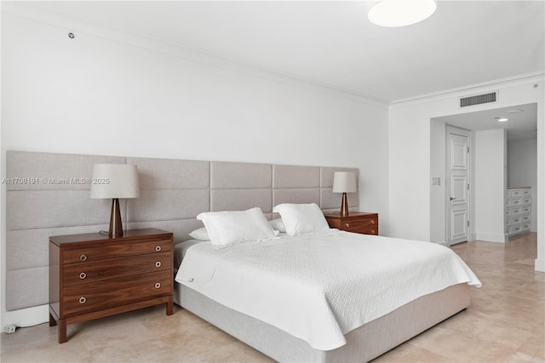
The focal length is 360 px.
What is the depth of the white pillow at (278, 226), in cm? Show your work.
Edges: (276, 218), (282, 233)
Actual size ≈ 17.5 cm
Size in pixels = √((282 − 276)² + (233 − 218)²) = 16 px
Depth = focal length × actual size / size in pixels = 360 × 17.5 / 16 = 393.8 cm
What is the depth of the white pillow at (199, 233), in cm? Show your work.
Edges: (188, 234), (208, 234)
Actual size ≈ 17.9 cm
Size in pixels = 208 − 188 = 20 px
Depth = focal length × actual size / size in pixels = 360 × 17.9 / 20 = 322.2 cm
